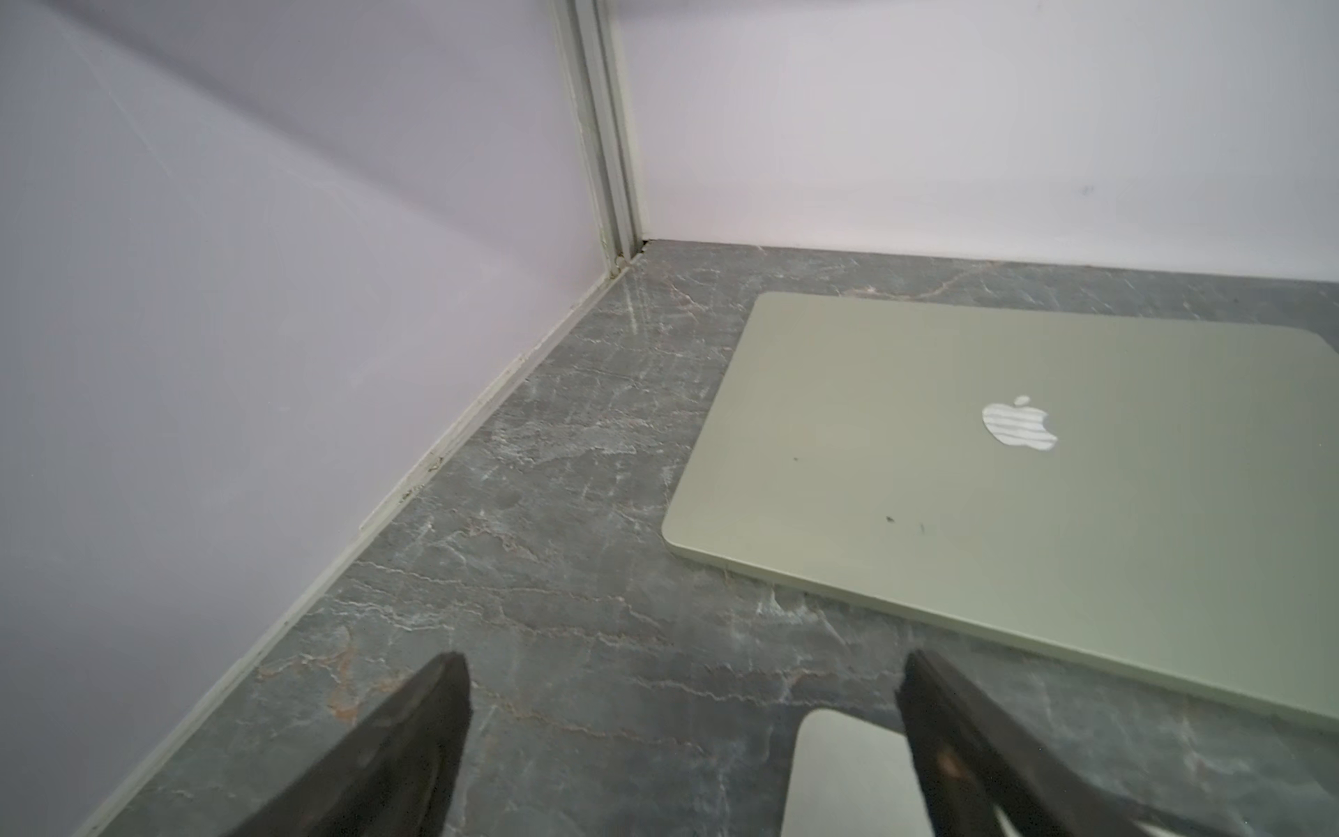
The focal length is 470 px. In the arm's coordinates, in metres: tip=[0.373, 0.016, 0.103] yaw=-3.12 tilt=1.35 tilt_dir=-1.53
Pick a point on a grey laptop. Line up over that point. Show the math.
Grey laptop: at (1057, 483)
Where the gripper would land: (702, 802)
Error right in the picture ≈ 0.163 m
Error up in the picture ≈ 0.098 m
Picture right, in the arm's axes = (cos(yaw), sin(yaw)) = (cos(-3.12), sin(-3.12)) = (-1.000, -0.022)
Picture up, in the arm's axes = (-sin(yaw), cos(yaw)) = (0.022, -1.000)
Move = error right × picture right + error up × picture up = 0.163 × (-1.000, -0.022) + 0.098 × (0.022, -1.000) = (-0.161, -0.102) m
New position = tip + move = (0.373, 0.016) + (-0.161, -0.102) = (0.212, -0.086) m
Length of the move = √((-0.161)² + (-0.102)²) = 0.191 m
Lined up to begin with (within 0.02 m)? 0.191 ≥ 0.02, so no
